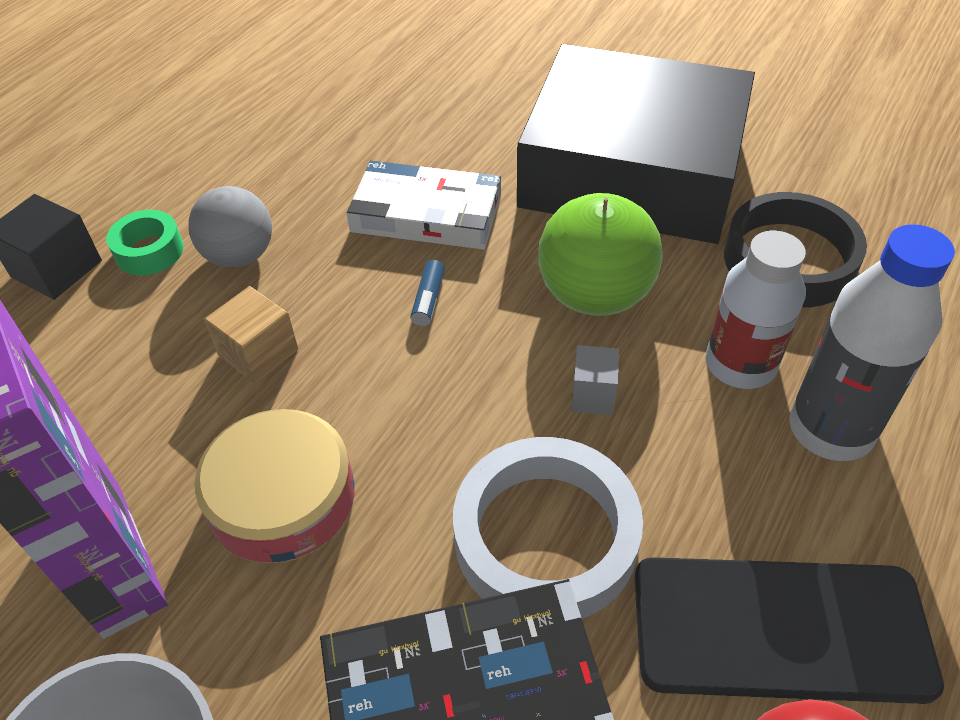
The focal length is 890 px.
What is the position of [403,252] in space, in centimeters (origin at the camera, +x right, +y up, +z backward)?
(-5.6, 7.8, -64.8)

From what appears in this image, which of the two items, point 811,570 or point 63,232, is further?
point 63,232

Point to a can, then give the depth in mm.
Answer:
[275, 485], 485 mm

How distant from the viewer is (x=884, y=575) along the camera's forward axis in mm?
473

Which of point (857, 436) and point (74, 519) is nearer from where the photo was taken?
point (74, 519)

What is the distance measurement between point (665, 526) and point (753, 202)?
26.3cm

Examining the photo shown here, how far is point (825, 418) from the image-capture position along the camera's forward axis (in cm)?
50.7

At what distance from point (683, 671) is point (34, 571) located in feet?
1.161

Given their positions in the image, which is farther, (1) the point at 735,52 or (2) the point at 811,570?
(1) the point at 735,52

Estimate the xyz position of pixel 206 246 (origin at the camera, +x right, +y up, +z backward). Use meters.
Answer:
(-0.186, 0.077, -0.607)

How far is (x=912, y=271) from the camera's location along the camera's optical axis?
42.3cm

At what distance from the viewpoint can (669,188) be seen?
0.620m

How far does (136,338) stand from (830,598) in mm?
458

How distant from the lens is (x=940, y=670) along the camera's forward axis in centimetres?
44.2

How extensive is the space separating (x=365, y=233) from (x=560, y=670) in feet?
1.256

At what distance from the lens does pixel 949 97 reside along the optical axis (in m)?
0.752

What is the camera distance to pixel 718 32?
2.701ft

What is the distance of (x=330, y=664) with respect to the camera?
376 millimetres

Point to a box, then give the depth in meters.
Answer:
(425, 204), 0.650 meters
